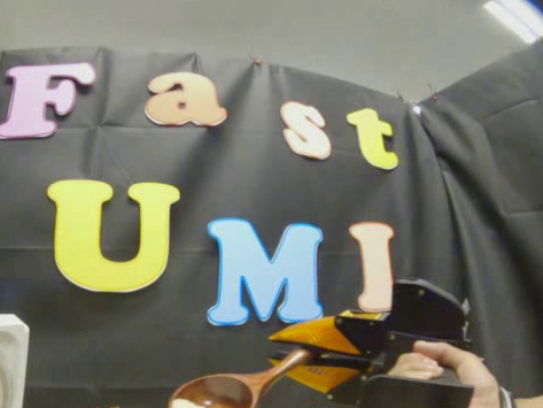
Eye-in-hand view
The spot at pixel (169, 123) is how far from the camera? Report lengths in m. Around 1.150 metres.
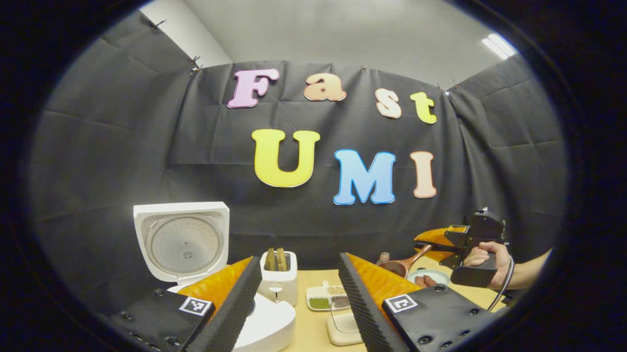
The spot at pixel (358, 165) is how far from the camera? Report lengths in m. Around 1.012 metres.
